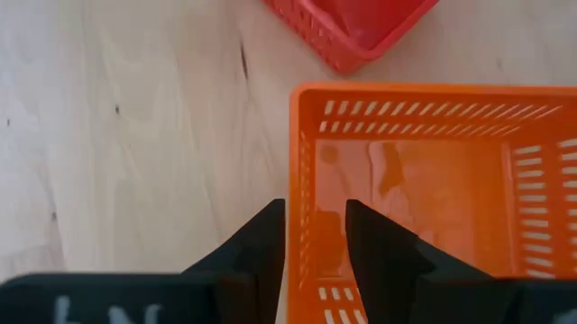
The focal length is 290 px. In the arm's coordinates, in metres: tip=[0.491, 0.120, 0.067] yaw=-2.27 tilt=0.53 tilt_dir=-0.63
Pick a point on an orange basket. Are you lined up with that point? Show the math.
Orange basket: at (452, 156)
Where the gripper would land: (310, 212)
Gap right in the picture ≈ 0.087 m
Gap up in the picture ≈ 0.034 m
Picture right, in the arm's axes = (cos(yaw), sin(yaw)) = (cos(-2.27), sin(-2.27)) = (-0.644, -0.765)
Picture up, in the arm's axes = (-sin(yaw), cos(yaw)) = (0.765, -0.644)
Move = gap right * picture right + gap up * picture up = 0.087 * (-0.644, -0.765) + 0.034 * (0.765, -0.644) = (-0.030, -0.088) m
Target = tip + move = (0.491, 0.120) + (-0.030, -0.088) = (0.461, 0.032) m
Length of the move = sqrt((-0.030)^2 + (-0.088)^2) = 0.093 m
Lined up (within 0.02 m)? 0.093 >= 0.02, so no
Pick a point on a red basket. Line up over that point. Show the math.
Red basket: at (309, 21)
Where the gripper would land: (310, 212)
Gap right in the picture ≈ 0.000 m
Gap up in the picture ≈ 0.098 m
Picture right, in the arm's axes = (cos(yaw), sin(yaw)) = (cos(-2.27), sin(-2.27)) = (-0.644, -0.765)
Picture up, in the arm's axes = (-sin(yaw), cos(yaw)) = (0.765, -0.644)
Move = gap right * picture right + gap up * picture up = 0.000 * (-0.644, -0.765) + 0.098 * (0.765, -0.644) = (0.075, -0.063) m
Target = tip + move = (0.491, 0.120) + (0.075, -0.063) = (0.566, 0.057) m
Length of the move = sqrt(0.075^2 + (-0.063)^2) = 0.098 m
Lined up already (within 0.02 m)? 0.098 >= 0.02, so no
